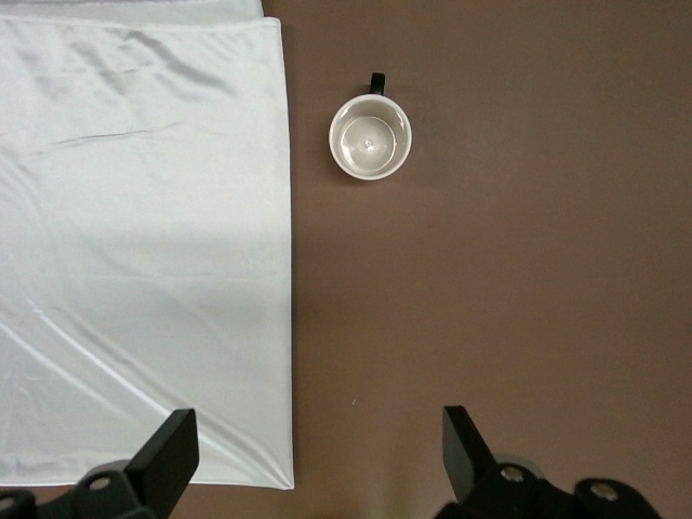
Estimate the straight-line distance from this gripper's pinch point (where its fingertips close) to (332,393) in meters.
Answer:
0.487

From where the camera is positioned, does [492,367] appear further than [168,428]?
Yes

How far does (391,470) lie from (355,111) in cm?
53.5

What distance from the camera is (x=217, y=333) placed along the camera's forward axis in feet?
2.020

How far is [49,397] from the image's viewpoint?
643 millimetres

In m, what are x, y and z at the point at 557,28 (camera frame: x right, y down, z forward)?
(0.267, -0.297, 0.529)

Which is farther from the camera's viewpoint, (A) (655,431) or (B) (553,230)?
(A) (655,431)

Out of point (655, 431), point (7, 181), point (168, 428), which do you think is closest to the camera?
point (168, 428)

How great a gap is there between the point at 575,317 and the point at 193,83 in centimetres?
62.2

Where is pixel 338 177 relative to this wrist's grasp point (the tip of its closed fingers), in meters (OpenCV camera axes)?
(-0.002, -0.174, 0.409)

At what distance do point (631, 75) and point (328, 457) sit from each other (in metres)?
0.688

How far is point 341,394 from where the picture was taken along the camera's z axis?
2.067 feet

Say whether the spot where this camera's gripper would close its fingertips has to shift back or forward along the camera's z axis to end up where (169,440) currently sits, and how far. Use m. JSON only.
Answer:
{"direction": "back", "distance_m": 0.038}

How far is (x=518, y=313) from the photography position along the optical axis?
0.600 meters

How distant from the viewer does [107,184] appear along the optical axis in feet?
1.902

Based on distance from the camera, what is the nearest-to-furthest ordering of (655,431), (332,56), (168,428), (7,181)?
1. (168,428)
2. (332,56)
3. (7,181)
4. (655,431)

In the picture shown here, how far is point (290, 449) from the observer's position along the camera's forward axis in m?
0.646

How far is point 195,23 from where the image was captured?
0.537 m

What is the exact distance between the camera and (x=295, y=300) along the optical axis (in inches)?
23.80

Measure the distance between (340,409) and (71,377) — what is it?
41.4 cm

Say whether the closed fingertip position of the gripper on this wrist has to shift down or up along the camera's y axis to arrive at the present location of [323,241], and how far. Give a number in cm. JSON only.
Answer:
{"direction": "up", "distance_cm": 8.7}

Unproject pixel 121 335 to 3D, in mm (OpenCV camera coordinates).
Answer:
(-339, 111, 621)

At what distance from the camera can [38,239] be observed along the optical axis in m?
0.596

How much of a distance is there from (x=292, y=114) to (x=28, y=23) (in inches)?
14.24

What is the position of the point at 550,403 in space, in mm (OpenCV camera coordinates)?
(304, 214, 624)

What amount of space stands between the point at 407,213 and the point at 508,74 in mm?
223

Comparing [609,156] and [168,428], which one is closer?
[168,428]
